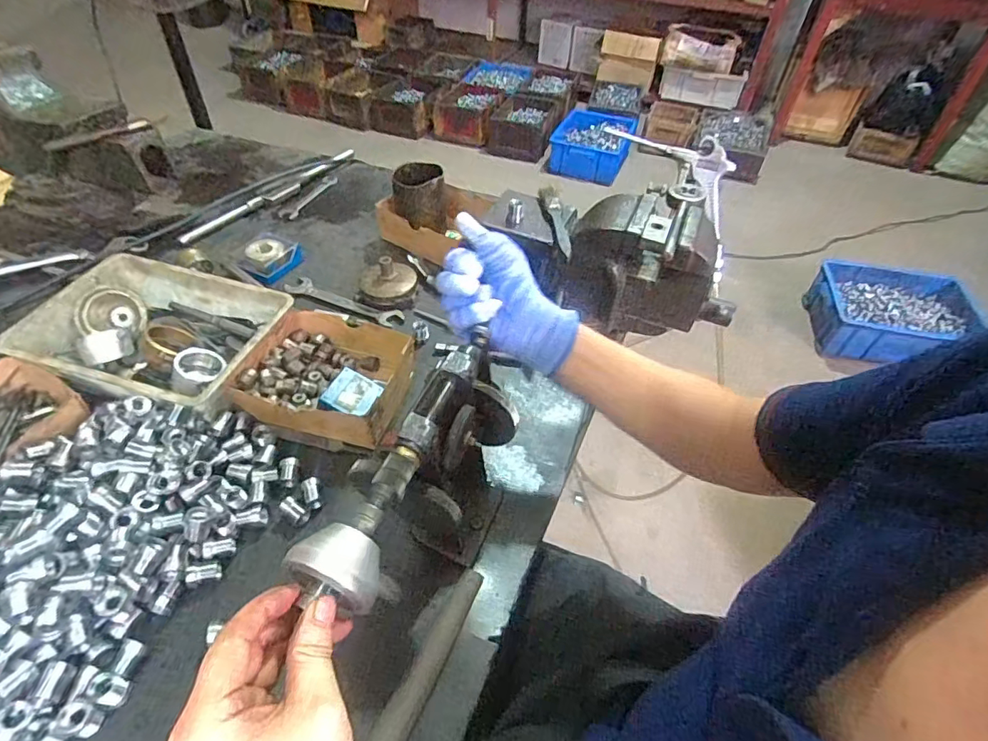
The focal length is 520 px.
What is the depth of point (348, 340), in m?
0.544
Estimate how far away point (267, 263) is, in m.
0.715
